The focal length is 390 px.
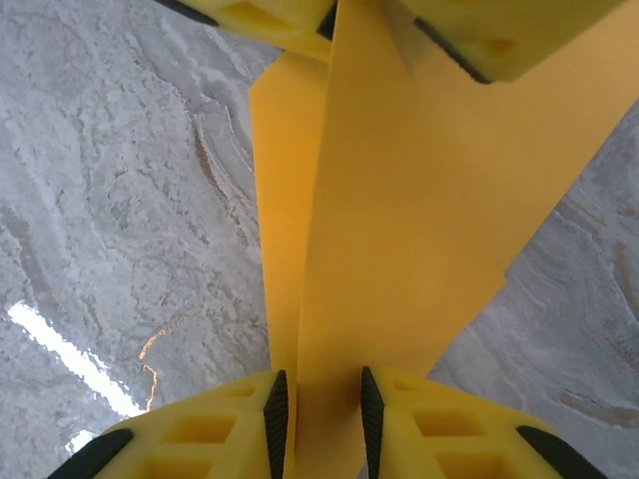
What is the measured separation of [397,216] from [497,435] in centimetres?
6.0

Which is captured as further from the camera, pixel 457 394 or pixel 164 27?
pixel 164 27

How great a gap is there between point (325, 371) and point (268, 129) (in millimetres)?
72

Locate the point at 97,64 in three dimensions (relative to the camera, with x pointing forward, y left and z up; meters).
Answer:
(0.119, 0.069, 0.054)

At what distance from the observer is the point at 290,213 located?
115 millimetres

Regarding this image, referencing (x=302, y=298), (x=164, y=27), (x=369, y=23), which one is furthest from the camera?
(x=164, y=27)

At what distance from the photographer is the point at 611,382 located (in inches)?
4.46

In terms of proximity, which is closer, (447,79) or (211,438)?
(211,438)

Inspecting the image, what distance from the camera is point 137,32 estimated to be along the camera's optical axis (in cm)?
12.2

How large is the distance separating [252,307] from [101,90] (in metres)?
0.081

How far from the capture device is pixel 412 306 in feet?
0.353

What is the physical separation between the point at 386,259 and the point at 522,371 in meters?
0.053

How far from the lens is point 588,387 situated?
113 millimetres

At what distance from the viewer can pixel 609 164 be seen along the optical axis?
124mm

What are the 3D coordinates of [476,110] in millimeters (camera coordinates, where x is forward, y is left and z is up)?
(116, -47, 39)

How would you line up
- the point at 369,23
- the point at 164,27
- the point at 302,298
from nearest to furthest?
the point at 369,23 → the point at 302,298 → the point at 164,27

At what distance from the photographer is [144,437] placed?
6.2cm

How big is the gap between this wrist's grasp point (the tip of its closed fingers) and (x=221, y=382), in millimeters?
32

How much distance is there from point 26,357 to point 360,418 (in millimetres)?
93

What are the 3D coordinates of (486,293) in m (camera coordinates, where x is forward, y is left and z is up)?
(0.115, -0.049, -0.016)

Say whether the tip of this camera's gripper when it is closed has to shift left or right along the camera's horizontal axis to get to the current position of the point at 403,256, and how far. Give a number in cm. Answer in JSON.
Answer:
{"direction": "right", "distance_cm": 2.2}

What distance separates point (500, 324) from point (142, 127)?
122mm

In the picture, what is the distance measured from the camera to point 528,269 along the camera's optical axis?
0.384 ft

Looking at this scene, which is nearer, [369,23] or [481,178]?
[369,23]

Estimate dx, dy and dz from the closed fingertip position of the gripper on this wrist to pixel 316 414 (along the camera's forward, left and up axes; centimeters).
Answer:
(0.7, 0.2, -1.0)

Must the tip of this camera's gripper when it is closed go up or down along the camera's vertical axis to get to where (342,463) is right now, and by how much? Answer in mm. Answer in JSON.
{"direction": "down", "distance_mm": 24}

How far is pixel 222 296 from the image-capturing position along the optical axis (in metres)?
0.111
